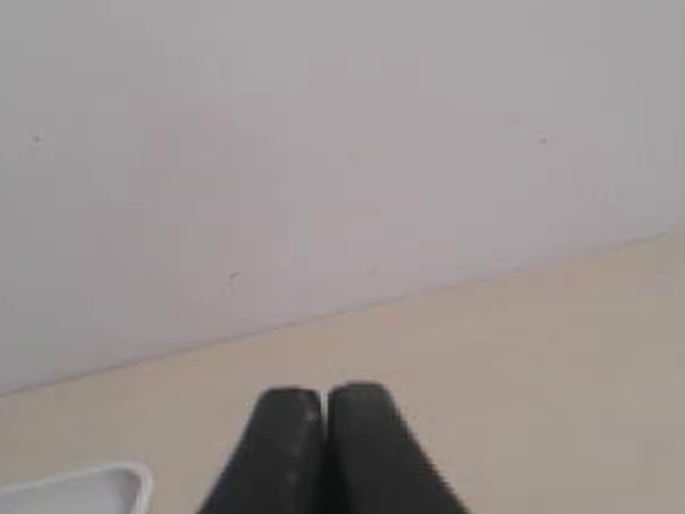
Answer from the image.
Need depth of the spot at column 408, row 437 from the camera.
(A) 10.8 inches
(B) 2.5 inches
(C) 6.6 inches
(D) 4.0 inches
(D)
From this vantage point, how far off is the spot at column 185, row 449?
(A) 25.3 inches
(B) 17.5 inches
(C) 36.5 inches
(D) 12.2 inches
(A)
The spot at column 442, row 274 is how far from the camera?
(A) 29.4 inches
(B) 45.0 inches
(A)
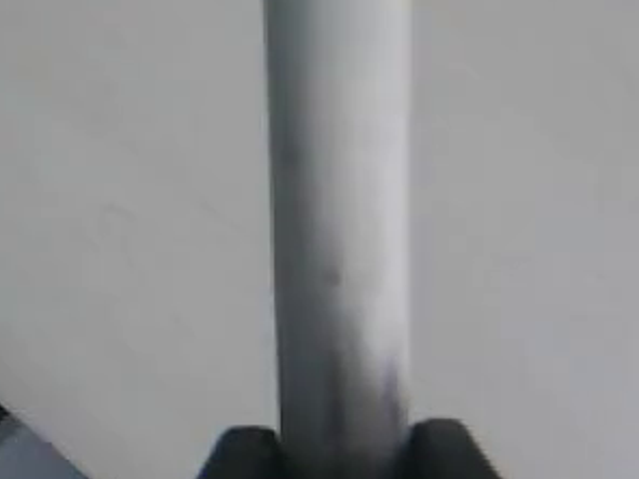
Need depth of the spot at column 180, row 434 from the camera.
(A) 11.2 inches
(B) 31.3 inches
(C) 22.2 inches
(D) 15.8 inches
(A)
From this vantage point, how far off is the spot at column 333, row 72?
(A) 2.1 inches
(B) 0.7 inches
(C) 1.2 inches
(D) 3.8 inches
(D)
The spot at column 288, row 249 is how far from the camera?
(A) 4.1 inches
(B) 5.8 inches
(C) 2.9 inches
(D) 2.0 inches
(A)
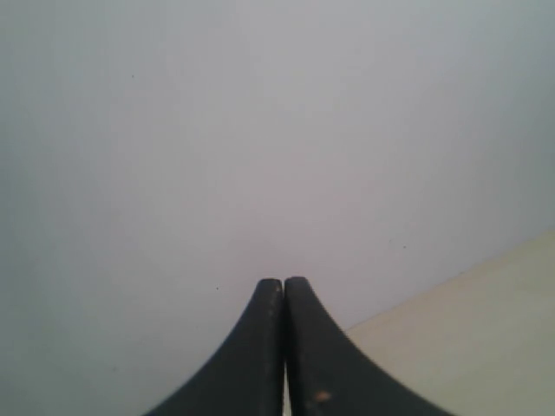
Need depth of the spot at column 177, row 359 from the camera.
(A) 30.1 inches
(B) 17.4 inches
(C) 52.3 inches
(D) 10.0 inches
(A)
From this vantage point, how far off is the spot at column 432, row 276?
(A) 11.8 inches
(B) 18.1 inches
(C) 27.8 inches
(C)
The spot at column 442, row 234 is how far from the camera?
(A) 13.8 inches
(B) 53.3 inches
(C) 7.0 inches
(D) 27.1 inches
(D)
